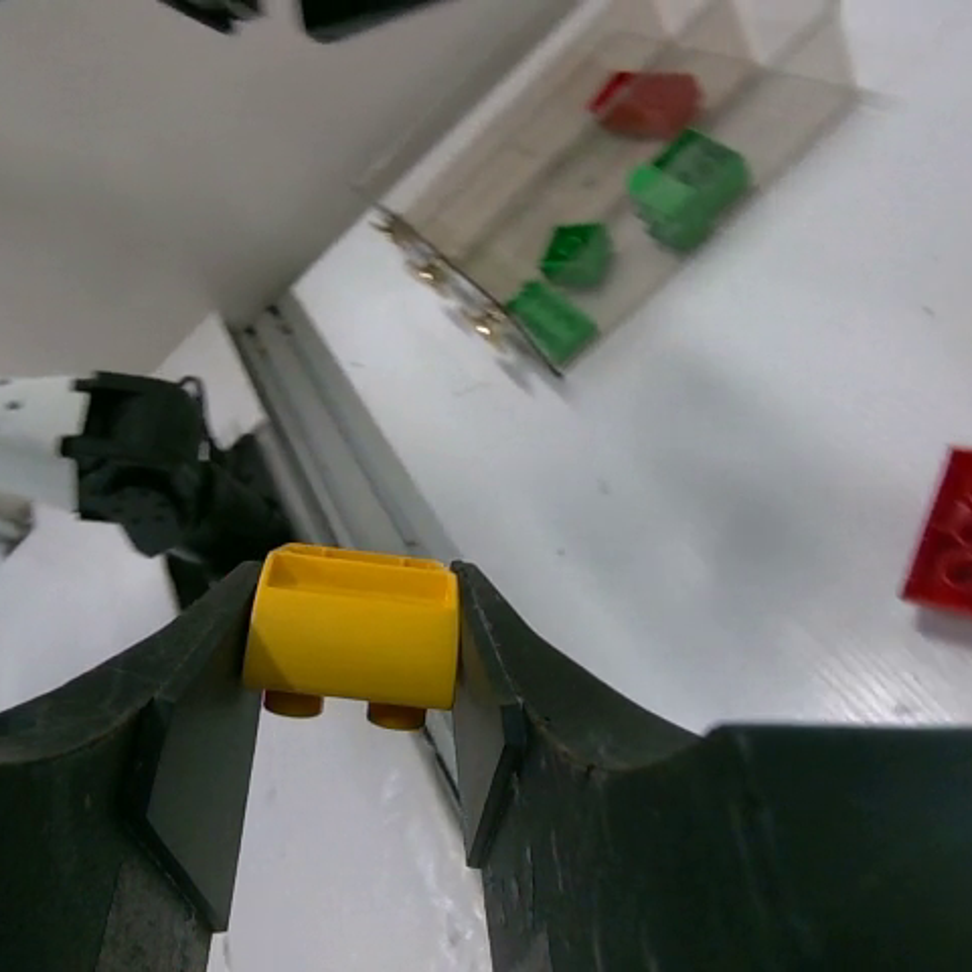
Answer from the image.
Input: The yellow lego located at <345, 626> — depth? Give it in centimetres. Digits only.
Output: 12
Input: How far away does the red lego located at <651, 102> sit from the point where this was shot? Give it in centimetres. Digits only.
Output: 48
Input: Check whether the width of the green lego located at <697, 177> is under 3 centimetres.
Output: No.
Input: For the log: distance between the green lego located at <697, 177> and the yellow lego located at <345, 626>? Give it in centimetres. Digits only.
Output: 39
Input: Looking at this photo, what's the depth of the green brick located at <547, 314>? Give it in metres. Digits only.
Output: 0.43
